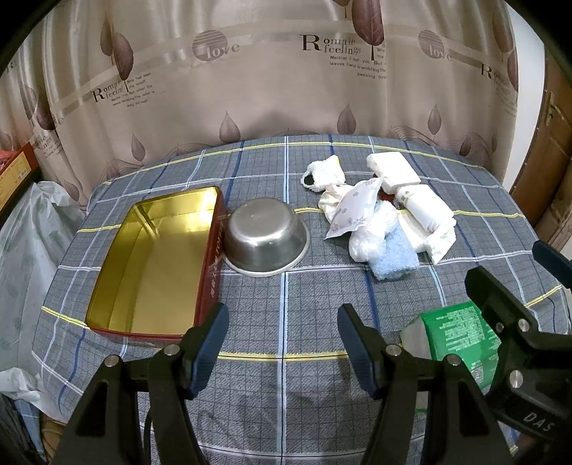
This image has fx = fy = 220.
Estimate how far from the lens the spot at column 300, row 150 is. Give it in centimeters. Round it. Number only.
=> 46
Which object, the spot at column 390, row 185 or the spot at column 314, row 357, has more distance to the camera?
=> spot at column 390, row 185
Compute the depth of the spot at column 278, row 215 in camera coordinates. Give it in centimeters. Round it. Number only.
=> 28
How far back from the lens is the spot at column 177, row 324, in centimeters? Round it. Number only.
=> 24
how far away is the spot at column 153, row 260 from the camera in this shot
Give it in centimeters. Round it. Number only.
=> 30
Estimate depth: the spot at column 413, row 81. Give it in centimeters. Round it. Number only.
=> 34
